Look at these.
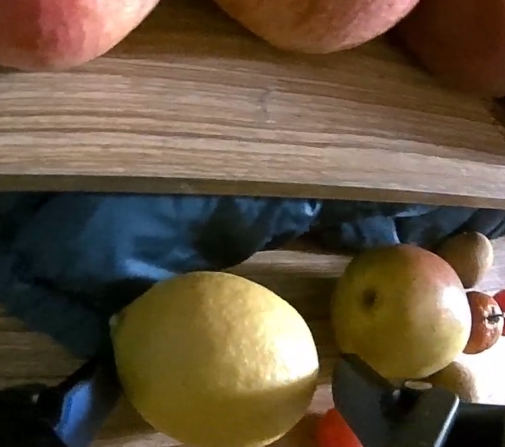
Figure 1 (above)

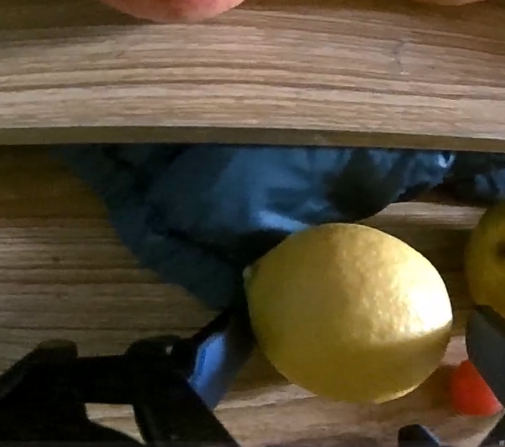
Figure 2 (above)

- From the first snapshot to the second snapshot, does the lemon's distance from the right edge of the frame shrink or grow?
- shrink
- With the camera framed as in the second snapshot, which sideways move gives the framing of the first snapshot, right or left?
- right
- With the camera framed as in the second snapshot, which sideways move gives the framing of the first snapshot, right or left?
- right
